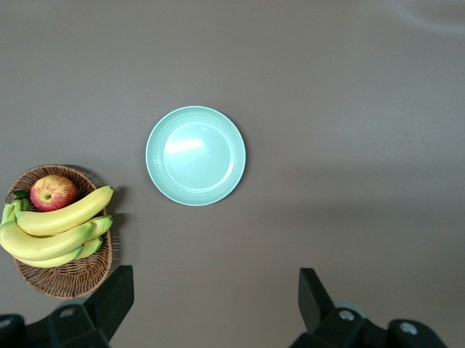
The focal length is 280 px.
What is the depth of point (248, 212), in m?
0.59
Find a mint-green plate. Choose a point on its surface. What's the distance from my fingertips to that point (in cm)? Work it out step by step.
Where the fingertips would meet: pixel (217, 283), depth ≈ 16.4 cm
Mint-green plate: pixel (196, 148), depth ≈ 57.5 cm
Ahead = object depth - fingertip depth = 57.5 - 16.4 = 41.1 cm
Right of the fingertips ≈ -6.8 cm
Down from the fingertips ≈ -12.1 cm
Straight-line distance = sqrt(ahead^2 + right^2 + down^2) = sqrt(41.1^2 + (-6.8)^2 + (-12.1)^2) = 43.4 cm
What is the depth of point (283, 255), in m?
0.60
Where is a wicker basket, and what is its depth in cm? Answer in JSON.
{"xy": [75, 279], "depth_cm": 59.4}
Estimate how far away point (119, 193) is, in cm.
59.0
